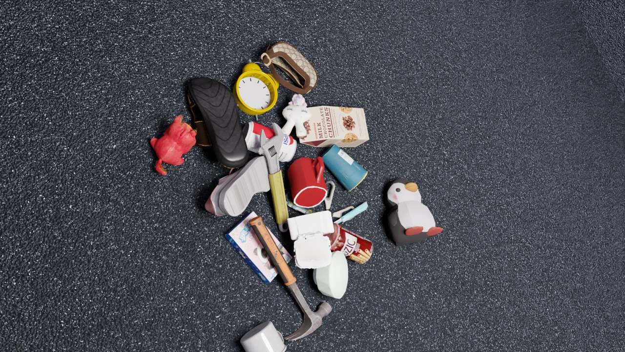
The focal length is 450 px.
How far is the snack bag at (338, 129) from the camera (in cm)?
125.1
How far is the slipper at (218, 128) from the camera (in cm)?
107.9
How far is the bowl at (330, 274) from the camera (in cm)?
112.2
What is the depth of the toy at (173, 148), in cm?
100.1
